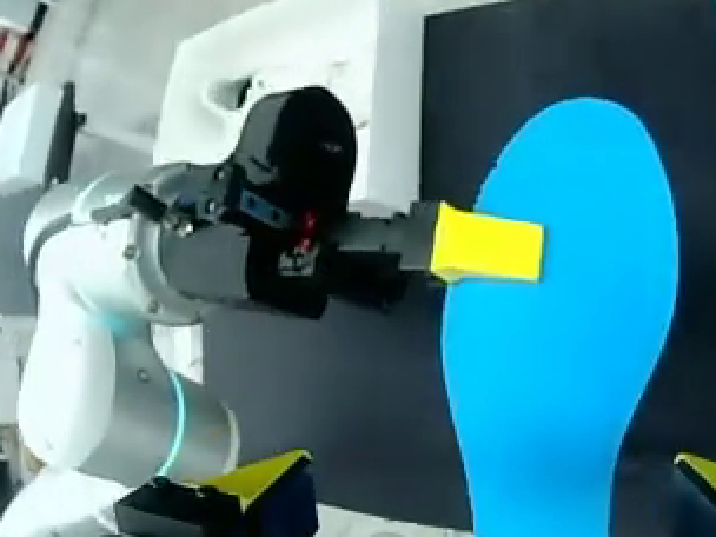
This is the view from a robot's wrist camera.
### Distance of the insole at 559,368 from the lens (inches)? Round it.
7in

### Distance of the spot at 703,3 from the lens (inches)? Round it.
18in

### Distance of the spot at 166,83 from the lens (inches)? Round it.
89in

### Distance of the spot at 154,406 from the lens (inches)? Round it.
12in

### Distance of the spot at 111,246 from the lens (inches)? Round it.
10in

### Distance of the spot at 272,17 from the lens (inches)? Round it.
25in

